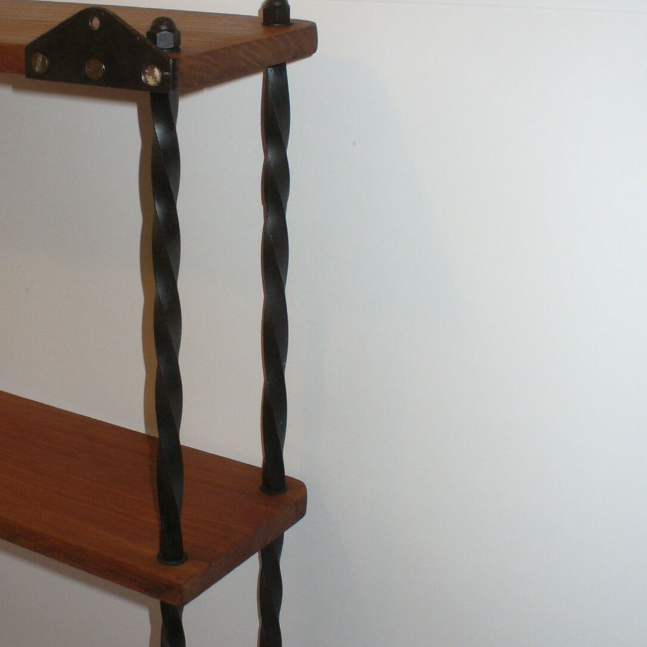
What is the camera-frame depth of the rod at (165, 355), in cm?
79.5
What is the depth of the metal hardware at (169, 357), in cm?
79.5
